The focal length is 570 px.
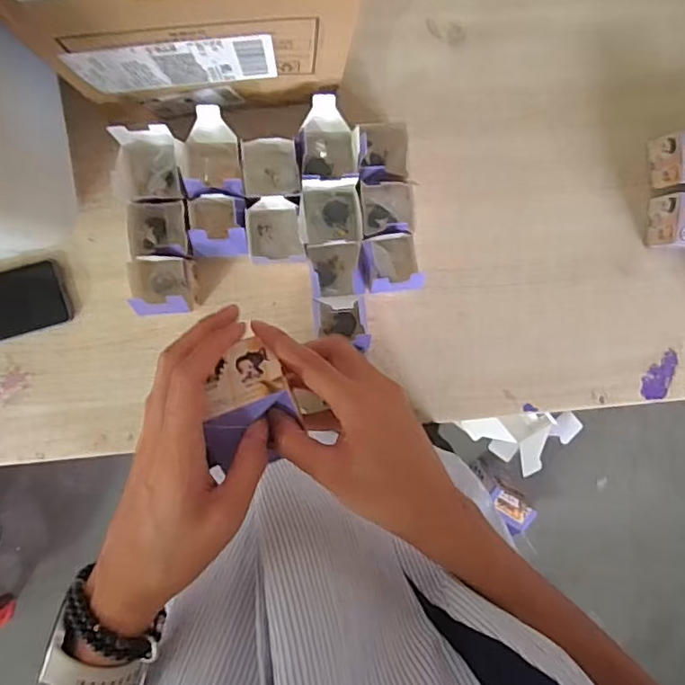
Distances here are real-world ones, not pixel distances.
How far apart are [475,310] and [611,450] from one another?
106.8 centimetres

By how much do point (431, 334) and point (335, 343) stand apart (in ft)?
1.166

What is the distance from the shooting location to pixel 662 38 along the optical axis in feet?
2.257

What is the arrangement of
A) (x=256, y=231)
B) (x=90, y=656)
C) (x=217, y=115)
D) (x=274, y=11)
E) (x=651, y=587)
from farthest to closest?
(x=651, y=587) > (x=256, y=231) > (x=217, y=115) > (x=274, y=11) > (x=90, y=656)

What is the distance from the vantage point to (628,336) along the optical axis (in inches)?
28.59

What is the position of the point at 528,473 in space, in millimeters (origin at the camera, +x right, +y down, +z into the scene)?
(427, 301, 1309)

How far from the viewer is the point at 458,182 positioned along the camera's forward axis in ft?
2.274

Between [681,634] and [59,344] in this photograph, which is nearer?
[59,344]

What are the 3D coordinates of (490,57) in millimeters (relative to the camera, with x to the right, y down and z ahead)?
(177, -341, 683)

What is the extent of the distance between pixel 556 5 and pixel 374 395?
1.967 feet

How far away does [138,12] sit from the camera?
0.403 metres

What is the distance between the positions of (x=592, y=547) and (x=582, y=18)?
4.626ft

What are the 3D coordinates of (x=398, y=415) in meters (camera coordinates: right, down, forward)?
(0.034, 0.044, 0.342)

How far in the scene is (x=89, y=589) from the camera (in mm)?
320

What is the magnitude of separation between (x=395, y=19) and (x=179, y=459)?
0.591 meters

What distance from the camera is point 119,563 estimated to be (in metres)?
0.313

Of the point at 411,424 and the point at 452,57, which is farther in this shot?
the point at 452,57

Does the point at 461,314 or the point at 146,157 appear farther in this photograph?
the point at 461,314

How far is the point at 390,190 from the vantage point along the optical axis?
66.2cm

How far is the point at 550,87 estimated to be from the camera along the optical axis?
69.5cm

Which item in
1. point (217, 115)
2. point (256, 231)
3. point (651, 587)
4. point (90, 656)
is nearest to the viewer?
point (90, 656)

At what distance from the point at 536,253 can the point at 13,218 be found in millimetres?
567

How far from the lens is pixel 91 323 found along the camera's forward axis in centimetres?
67.3
